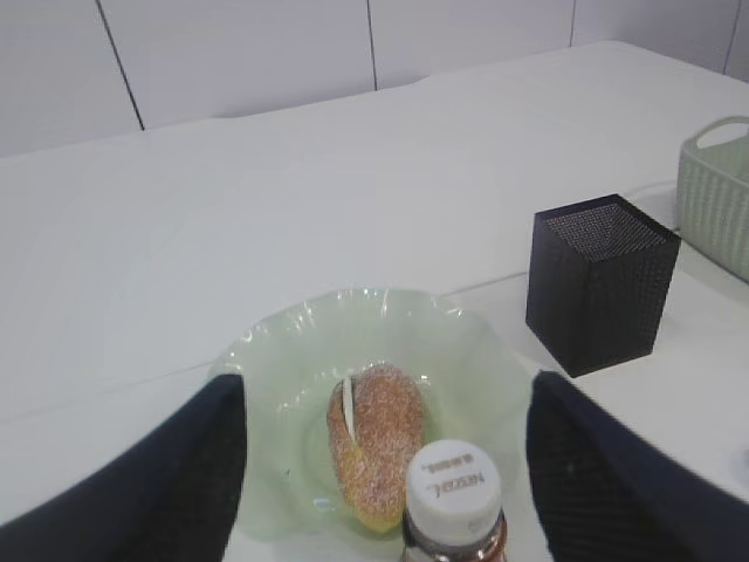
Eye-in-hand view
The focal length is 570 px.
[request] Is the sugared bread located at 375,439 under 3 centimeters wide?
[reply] No.
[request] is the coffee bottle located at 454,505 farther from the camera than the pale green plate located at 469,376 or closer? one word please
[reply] Closer.
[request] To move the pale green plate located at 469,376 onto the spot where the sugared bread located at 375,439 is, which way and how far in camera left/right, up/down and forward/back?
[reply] 6.8 centimeters to the left / 2.1 centimeters down / 7.6 centimeters back.
